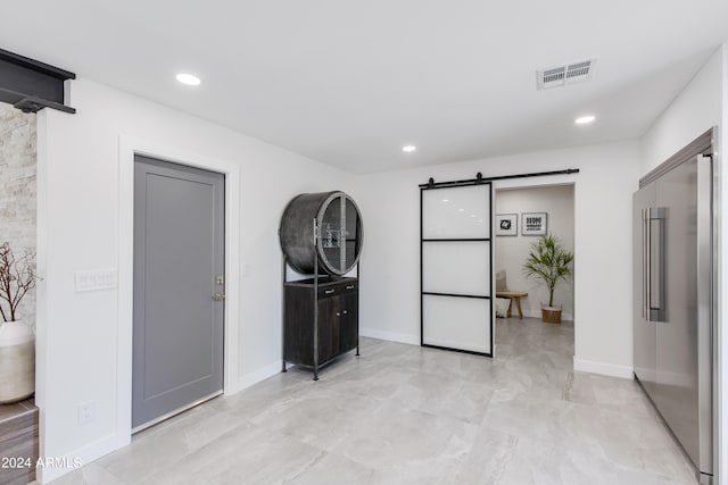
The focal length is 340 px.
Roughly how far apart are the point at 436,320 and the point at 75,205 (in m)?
3.90

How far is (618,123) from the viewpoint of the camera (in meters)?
2.99

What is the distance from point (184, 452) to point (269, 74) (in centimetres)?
250

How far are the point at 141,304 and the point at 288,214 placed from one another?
164 centimetres

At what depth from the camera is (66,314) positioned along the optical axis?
2.07 meters

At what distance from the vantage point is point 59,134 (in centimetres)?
204

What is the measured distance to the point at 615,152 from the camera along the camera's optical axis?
3.54m

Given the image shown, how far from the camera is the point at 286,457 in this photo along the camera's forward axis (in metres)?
2.21

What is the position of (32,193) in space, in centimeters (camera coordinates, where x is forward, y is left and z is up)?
(218, 212, 31)

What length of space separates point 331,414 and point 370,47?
8.61ft

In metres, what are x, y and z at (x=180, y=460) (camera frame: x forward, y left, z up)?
(2.16, 1.16, -1.38)

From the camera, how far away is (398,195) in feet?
16.0

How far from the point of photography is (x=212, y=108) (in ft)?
8.73

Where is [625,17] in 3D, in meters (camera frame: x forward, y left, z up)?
(1.57, -1.20, 1.04)

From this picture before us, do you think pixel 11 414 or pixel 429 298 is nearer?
pixel 11 414

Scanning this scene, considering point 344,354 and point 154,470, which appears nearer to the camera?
point 154,470

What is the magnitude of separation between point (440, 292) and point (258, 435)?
2.82 meters

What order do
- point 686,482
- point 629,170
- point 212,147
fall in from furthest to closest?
point 629,170 > point 212,147 > point 686,482

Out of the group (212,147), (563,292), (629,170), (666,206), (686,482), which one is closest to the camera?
(686,482)

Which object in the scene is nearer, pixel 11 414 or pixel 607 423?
pixel 11 414

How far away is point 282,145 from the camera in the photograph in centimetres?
367

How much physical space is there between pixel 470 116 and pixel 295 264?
2.27 metres

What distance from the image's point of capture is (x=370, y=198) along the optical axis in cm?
509
